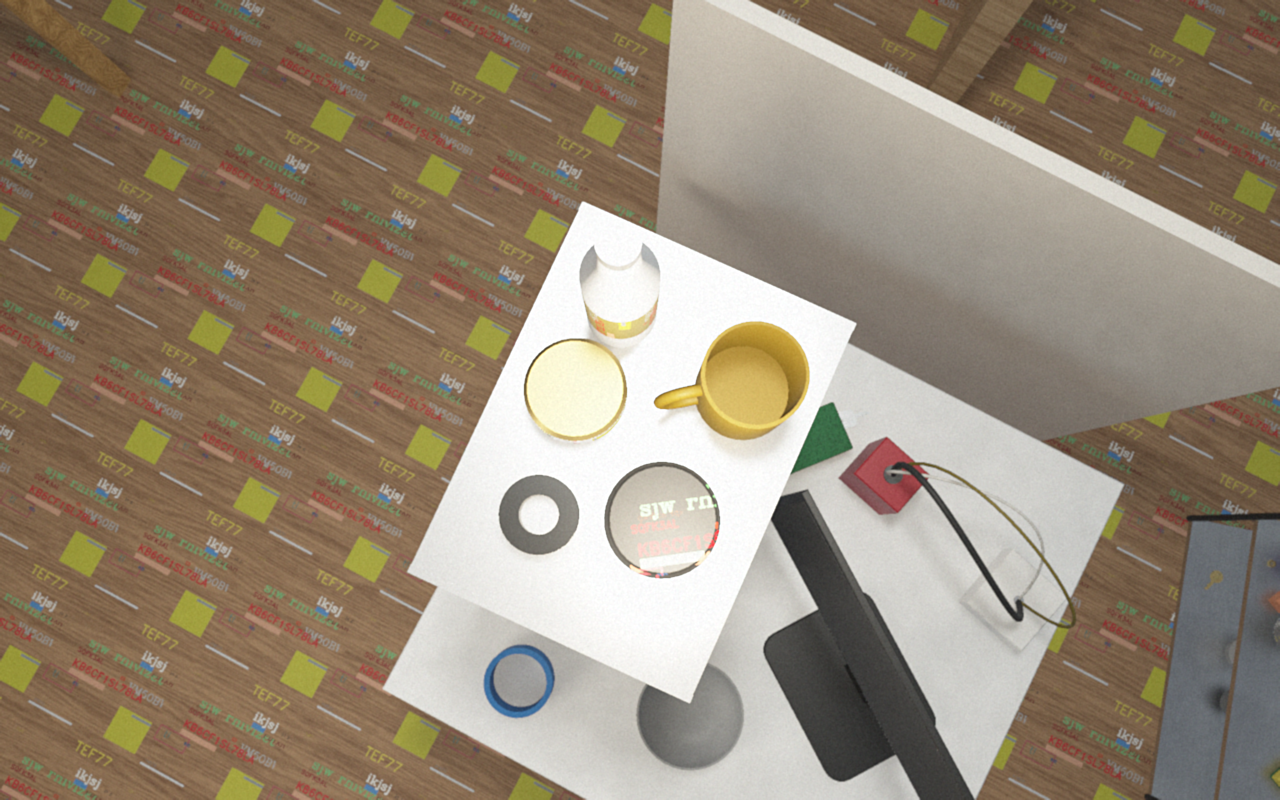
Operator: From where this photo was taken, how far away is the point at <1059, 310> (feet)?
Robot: 4.7 feet.
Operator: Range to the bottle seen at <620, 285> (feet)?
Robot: 2.6 feet.
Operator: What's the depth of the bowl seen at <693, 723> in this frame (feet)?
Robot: 5.1 feet.
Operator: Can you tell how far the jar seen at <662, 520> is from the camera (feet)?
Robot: 2.7 feet.
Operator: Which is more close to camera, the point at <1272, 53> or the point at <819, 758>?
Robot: The point at <819, 758>.
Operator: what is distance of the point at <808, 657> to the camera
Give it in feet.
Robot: 5.1 feet.
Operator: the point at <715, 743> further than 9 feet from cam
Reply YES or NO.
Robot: NO.
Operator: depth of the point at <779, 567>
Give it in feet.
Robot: 5.2 feet.
